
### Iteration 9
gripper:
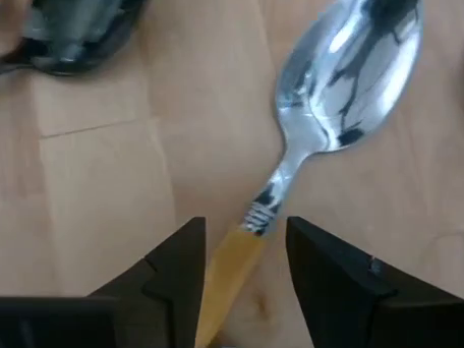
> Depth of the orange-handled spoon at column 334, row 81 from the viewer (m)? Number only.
0.110
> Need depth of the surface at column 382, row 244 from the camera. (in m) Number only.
0.124
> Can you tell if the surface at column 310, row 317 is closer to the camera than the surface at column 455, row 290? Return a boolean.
true

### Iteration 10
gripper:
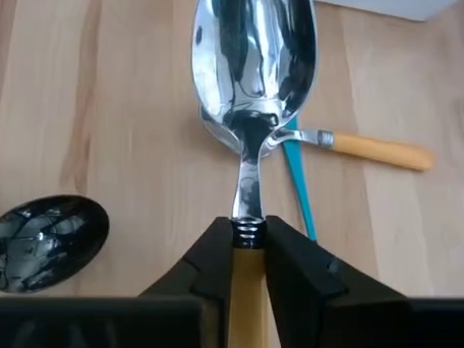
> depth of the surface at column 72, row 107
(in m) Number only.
0.183

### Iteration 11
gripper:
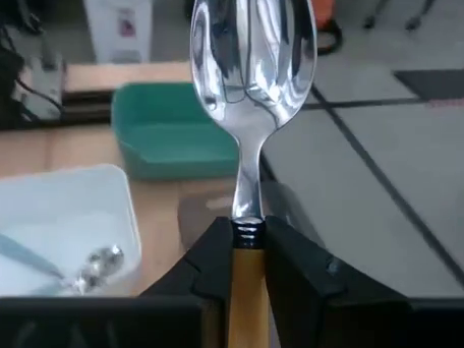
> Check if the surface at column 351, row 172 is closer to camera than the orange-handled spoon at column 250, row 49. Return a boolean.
false
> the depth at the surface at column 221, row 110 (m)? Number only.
0.112
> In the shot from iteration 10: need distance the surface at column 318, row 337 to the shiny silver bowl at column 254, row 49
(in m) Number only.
0.089

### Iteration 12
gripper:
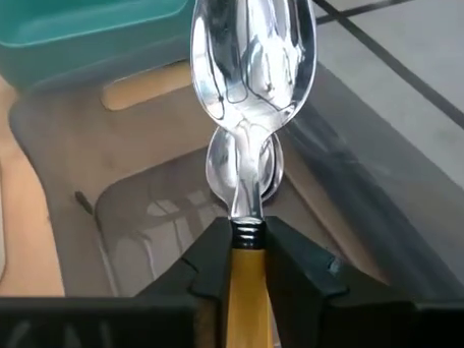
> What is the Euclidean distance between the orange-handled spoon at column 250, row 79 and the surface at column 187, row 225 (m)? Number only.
0.105

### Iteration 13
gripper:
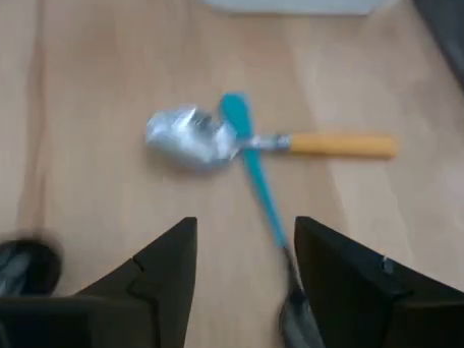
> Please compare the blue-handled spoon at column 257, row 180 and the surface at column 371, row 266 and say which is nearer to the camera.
surface at column 371, row 266
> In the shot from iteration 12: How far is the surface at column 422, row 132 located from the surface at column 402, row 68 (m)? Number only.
0.396
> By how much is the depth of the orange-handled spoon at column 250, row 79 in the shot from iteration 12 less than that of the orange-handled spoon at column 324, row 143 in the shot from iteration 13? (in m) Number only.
0.122
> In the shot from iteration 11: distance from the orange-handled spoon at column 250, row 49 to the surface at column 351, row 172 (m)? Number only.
1.787
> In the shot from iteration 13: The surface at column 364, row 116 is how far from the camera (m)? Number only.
0.267
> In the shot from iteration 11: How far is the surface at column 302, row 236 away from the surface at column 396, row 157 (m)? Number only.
2.056
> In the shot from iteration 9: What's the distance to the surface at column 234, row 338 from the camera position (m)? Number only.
0.120
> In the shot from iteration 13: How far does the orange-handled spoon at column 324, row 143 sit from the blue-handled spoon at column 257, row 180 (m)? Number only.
0.058
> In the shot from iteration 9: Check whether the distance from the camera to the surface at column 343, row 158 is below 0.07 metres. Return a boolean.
false
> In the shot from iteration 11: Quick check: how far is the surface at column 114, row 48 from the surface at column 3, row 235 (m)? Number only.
1.866
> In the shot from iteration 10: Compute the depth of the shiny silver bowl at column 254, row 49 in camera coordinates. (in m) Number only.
0.112
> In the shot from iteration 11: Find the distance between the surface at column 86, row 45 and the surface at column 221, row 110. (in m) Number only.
2.417
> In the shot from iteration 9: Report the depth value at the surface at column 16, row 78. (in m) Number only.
0.124
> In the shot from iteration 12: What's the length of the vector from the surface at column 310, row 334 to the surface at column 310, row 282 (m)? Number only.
0.011
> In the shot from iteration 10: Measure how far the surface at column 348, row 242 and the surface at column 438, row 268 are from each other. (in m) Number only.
0.078
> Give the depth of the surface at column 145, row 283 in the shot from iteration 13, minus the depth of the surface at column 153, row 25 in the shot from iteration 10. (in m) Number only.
-0.153
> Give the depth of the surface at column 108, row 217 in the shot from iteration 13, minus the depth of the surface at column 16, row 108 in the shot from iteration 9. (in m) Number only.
0.060
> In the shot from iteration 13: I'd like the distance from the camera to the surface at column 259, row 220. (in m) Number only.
0.209
